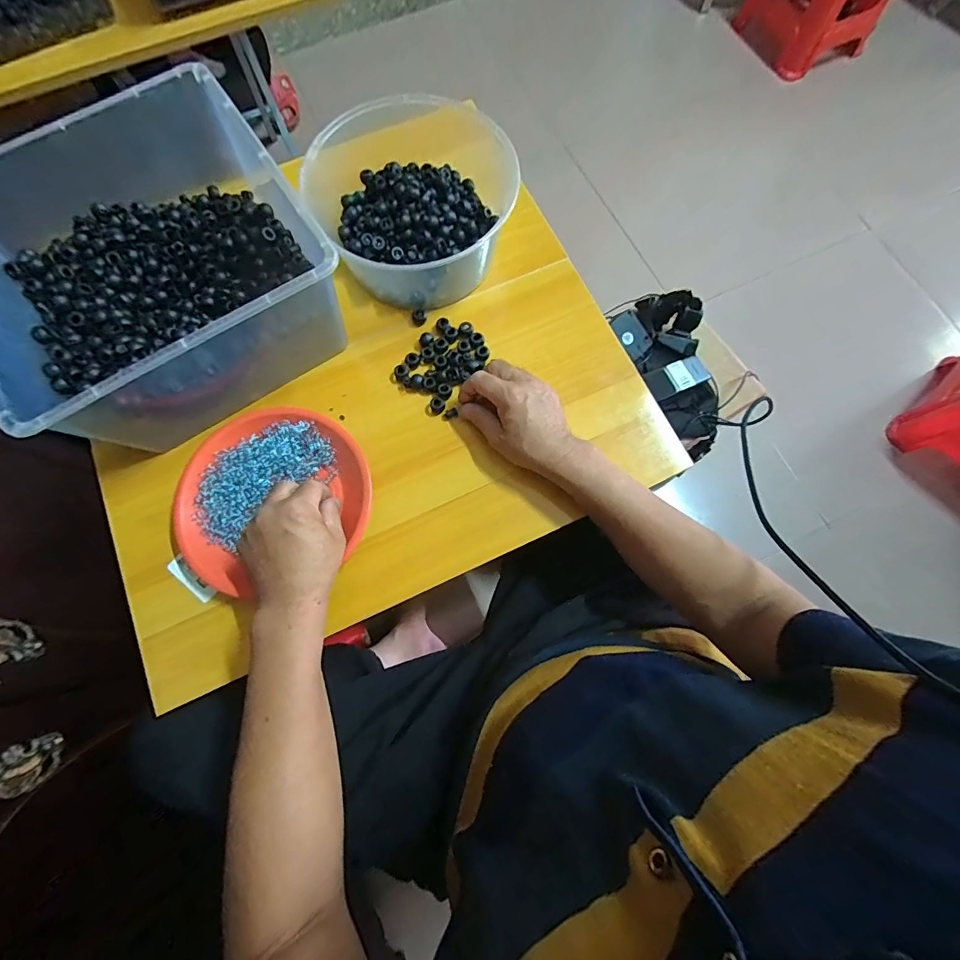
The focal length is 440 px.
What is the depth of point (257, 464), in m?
0.447
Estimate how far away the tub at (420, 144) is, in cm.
51.4
